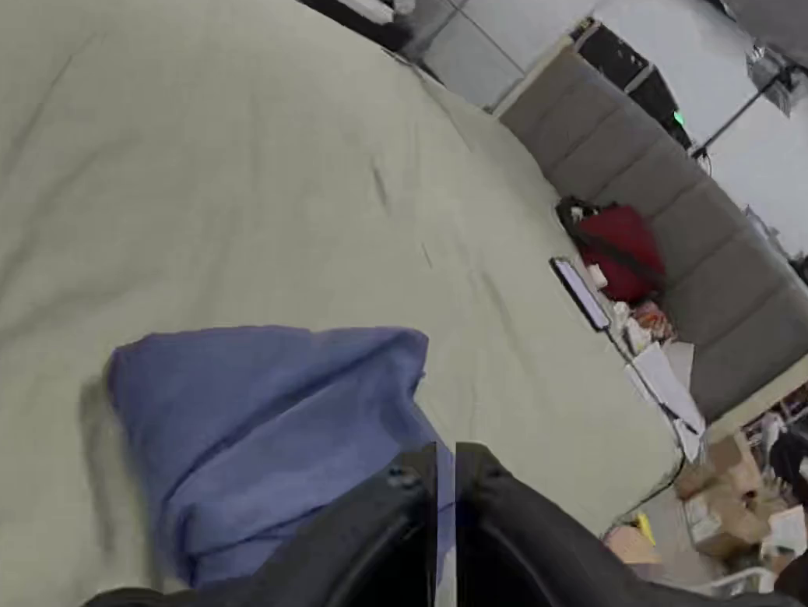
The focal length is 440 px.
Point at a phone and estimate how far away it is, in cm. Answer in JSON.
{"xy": [567, 271], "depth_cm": 82.6}
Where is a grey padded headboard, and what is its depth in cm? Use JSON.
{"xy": [738, 300], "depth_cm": 85.1}
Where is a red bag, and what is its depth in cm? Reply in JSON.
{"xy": [613, 238], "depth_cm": 95.9}
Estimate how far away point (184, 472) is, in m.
0.165
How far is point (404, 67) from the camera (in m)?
1.110
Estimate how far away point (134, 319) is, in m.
0.211
